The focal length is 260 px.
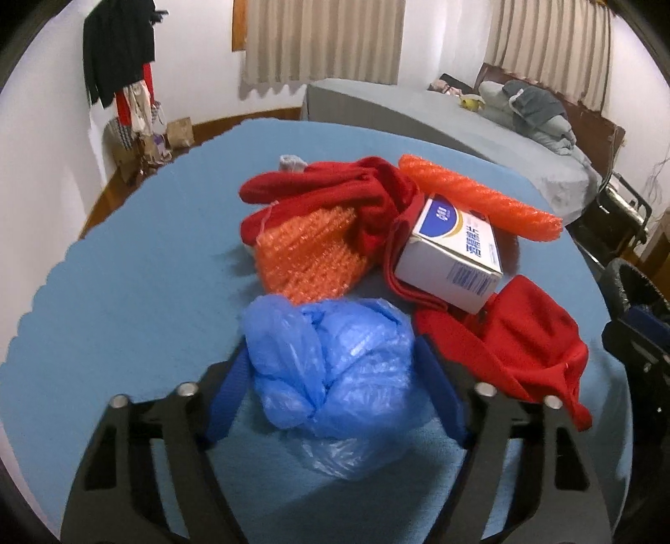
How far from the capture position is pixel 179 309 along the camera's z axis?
0.147 meters

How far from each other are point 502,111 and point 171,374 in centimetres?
211.3

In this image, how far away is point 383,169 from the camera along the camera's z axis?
0.156 metres

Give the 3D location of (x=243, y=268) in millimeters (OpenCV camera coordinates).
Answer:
(-67, -4, 176)

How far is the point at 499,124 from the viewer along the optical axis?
130.5cm

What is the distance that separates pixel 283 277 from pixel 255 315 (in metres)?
0.033

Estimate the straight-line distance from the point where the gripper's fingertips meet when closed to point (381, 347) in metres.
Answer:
0.036

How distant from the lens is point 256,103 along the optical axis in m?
1.853

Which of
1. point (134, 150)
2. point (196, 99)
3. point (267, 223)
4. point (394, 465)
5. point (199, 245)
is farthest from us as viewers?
point (196, 99)

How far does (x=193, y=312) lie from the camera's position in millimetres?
147

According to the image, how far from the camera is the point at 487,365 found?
10.7cm

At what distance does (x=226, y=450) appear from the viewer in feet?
0.309

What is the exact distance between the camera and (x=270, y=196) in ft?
0.448

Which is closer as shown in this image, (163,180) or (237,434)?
(237,434)

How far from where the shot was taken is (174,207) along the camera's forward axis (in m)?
0.228

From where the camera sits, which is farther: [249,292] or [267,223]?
[249,292]

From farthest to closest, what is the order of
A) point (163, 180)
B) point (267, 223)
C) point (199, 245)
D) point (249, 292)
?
point (163, 180) → point (199, 245) → point (249, 292) → point (267, 223)

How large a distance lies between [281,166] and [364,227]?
0.203 ft

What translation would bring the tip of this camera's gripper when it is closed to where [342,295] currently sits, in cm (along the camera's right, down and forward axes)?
(0.4, -2.2, 2.2)

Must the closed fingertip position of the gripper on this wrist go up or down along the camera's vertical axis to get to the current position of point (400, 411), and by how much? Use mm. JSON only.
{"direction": "down", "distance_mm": 20}

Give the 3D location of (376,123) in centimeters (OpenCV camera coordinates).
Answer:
(19.5, -74.2, 109.7)

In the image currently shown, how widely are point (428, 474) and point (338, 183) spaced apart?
0.543 ft

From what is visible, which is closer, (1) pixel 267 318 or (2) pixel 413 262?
(1) pixel 267 318

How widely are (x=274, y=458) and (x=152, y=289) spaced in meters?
0.145

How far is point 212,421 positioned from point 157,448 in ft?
0.249

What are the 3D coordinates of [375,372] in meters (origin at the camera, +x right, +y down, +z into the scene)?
(0.015, 0.038, 0.094)

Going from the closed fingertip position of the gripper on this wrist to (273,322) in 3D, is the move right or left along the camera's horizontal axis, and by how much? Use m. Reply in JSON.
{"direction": "left", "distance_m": 0.025}
